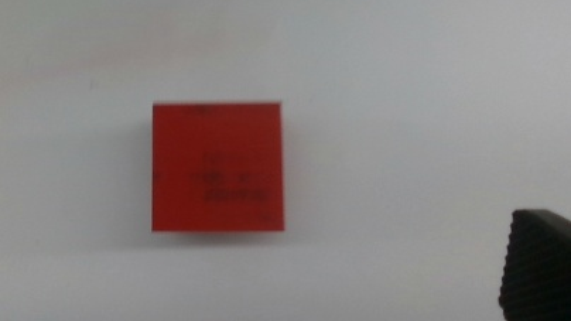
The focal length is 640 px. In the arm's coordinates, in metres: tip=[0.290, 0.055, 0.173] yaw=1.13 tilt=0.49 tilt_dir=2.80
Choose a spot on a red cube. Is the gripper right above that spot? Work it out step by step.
Red cube: pixel (218, 167)
Going straight down, the gripper lands at: (261, 211)
Gap right in the picture ≈ -0.017 m
Gap up in the picture ≈ 0.017 m
Picture right, in the arm's axes = (cos(yaw), sin(yaw)) = (cos(1.13), sin(1.13)) = (0.427, 0.904)
Picture up, in the arm's axes = (-sin(yaw), cos(yaw)) = (-0.904, 0.427)
Move = gap right · picture right + gap up · picture up = -0.017 · (0.427, 0.904) + 0.017 · (-0.904, 0.427) = (-0.023, -0.008) m
Target = tip + move = (0.290, 0.055) + (-0.023, -0.008) = (0.267, 0.047) m
Length of the move = √((-0.023)² + (-0.008)²) = 0.024 m
Lined up (within 0.02 m)? 0.024 ≥ 0.02, so no
